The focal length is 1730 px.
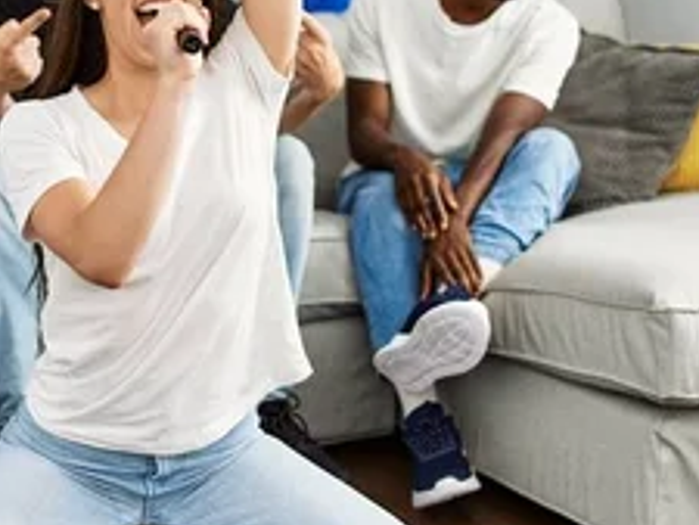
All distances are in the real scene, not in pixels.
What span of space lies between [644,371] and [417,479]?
44 centimetres

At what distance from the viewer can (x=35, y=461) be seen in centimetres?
203

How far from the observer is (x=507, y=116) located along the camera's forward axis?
2.94m

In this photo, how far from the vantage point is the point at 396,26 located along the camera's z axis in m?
3.06

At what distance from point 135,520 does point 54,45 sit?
0.58 m

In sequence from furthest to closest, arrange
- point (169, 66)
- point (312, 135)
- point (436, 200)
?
1. point (312, 135)
2. point (436, 200)
3. point (169, 66)

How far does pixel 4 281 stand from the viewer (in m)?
2.56

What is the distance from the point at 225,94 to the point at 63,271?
279mm

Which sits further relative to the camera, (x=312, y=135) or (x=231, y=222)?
(x=312, y=135)

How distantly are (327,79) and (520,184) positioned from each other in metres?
0.56

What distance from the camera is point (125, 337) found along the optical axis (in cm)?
197

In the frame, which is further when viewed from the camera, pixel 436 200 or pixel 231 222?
pixel 436 200

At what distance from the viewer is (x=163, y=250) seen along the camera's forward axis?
6.41ft

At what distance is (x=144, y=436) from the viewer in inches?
78.7

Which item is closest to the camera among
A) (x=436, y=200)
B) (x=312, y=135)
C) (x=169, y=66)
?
(x=169, y=66)

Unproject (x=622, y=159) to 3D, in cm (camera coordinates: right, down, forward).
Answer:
(49, -19, 322)

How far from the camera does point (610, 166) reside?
3.22m

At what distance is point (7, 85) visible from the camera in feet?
7.77

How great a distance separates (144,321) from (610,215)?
4.28 ft

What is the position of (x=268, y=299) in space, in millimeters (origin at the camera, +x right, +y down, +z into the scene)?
(-97, 45, 2088)

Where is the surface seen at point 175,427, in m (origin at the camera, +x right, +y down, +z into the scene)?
(-0.20, 0.19, 2.00)

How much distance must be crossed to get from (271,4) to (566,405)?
37.8 inches

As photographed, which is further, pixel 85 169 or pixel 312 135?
pixel 312 135
